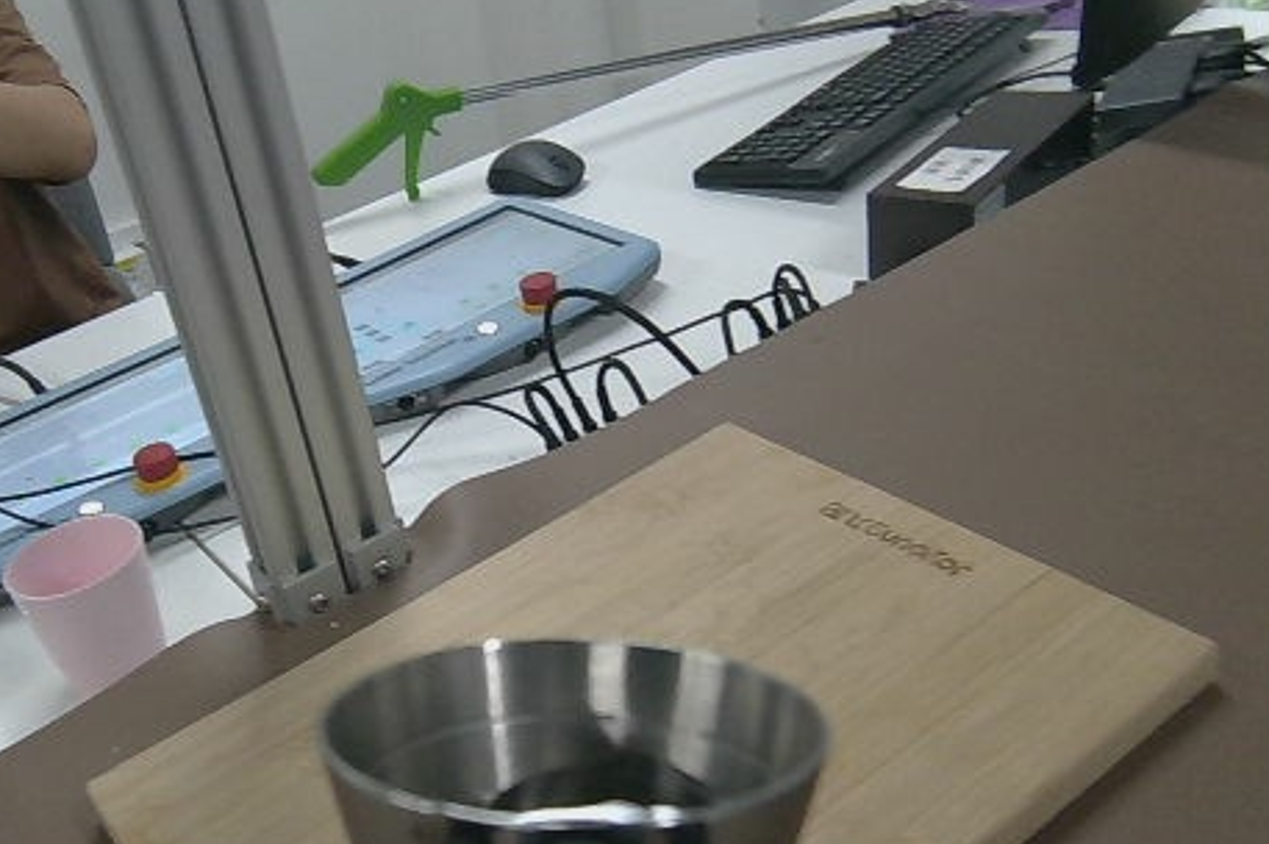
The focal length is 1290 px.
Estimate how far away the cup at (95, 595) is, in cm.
66.4
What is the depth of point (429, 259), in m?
1.087
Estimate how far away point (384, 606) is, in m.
0.555
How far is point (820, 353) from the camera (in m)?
0.682
